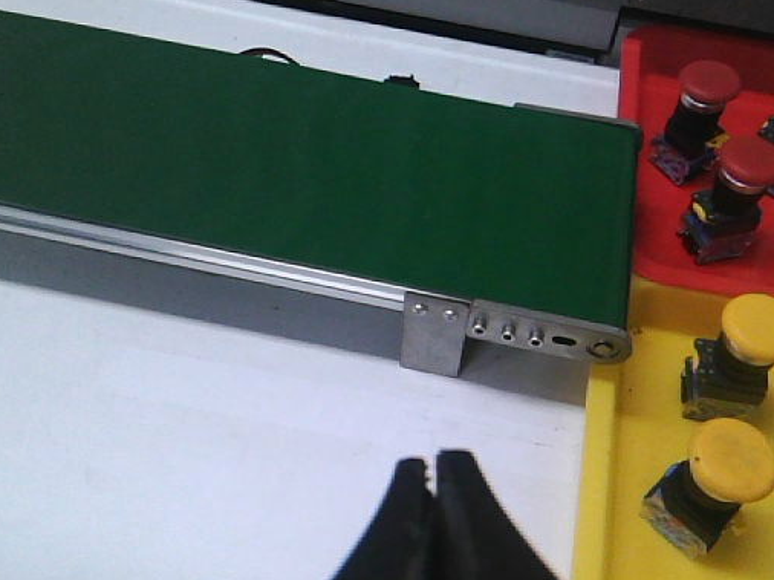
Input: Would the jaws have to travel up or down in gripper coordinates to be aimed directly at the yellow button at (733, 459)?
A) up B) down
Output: B)
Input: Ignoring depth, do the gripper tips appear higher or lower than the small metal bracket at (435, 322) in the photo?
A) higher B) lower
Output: B)
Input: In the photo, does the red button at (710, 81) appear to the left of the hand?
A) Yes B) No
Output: B)
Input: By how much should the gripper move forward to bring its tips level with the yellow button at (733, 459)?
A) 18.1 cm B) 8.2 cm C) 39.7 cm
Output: A)
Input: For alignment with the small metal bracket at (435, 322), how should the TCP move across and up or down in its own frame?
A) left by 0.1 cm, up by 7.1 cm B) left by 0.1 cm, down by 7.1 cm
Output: B)
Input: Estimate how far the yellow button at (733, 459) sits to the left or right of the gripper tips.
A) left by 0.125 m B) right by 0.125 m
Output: B)
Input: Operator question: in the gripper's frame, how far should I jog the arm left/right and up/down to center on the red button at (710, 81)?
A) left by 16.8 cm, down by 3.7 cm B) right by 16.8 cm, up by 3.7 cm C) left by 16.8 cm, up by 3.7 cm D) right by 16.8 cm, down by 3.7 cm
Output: B)
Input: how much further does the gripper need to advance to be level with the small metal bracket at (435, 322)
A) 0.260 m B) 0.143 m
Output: A)
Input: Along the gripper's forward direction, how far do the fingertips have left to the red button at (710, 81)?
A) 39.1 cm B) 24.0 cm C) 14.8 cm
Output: A)
